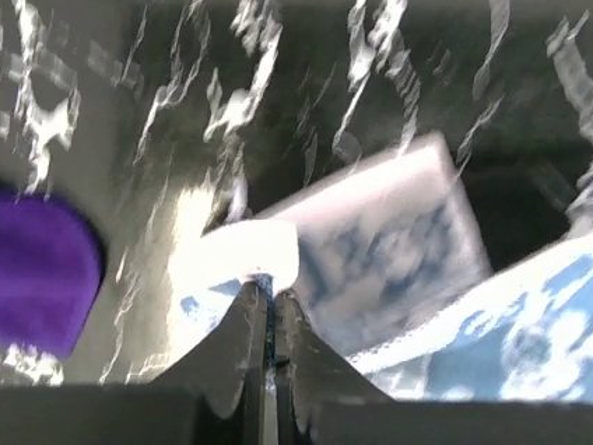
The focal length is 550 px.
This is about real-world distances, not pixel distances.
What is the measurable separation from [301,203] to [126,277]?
0.090 m

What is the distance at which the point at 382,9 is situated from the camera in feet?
0.738

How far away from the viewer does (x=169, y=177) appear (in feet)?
0.799

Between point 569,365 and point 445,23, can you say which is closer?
point 445,23

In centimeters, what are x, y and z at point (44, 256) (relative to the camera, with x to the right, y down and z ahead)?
(-11.1, 1.5, 23.5)

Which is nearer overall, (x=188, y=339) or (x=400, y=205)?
(x=400, y=205)

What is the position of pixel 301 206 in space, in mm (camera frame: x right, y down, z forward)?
(2, -7, 242)

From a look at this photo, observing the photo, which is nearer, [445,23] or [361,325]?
[445,23]

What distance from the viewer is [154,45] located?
232 mm

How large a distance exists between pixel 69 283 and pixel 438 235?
0.167 metres

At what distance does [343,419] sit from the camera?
0.109ft

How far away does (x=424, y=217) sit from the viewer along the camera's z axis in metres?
0.240

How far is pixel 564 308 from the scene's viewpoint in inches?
9.54

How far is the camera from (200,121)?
238 millimetres

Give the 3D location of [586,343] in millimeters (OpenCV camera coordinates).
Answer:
(129, 54, 245)

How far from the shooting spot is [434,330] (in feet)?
0.820

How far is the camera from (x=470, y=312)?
0.247m

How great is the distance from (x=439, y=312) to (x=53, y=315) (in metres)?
0.179

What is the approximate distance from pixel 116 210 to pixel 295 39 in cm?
11.0

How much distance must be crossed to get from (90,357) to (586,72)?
258mm

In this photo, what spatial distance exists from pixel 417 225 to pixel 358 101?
0.060 meters
